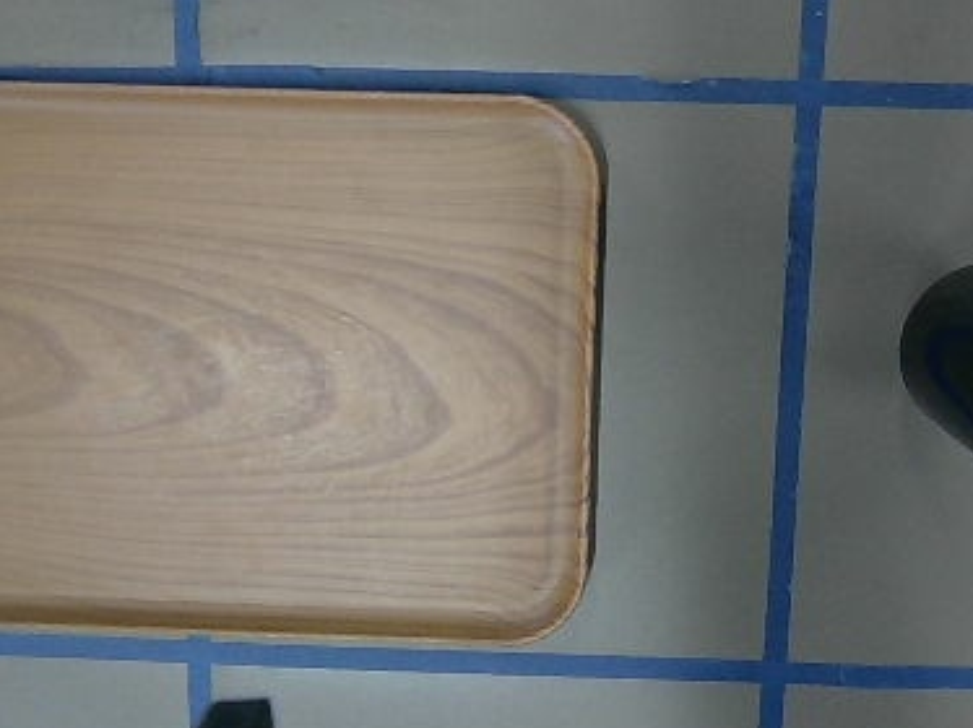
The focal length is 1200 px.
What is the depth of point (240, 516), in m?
0.50
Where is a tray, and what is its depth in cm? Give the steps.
Position in the image: (188, 360)
Edge pixels: (194, 626), (209, 88)
Size in pixels = sqrt((209 - 194)**2 + (626 - 88)**2) = 538 px
Real size ~ 22.4 cm
Depth = focal length * real size / size in pixels = 1200 * 22.4 / 538 = 50.0 cm
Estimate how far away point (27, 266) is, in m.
0.48
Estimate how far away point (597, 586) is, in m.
0.50
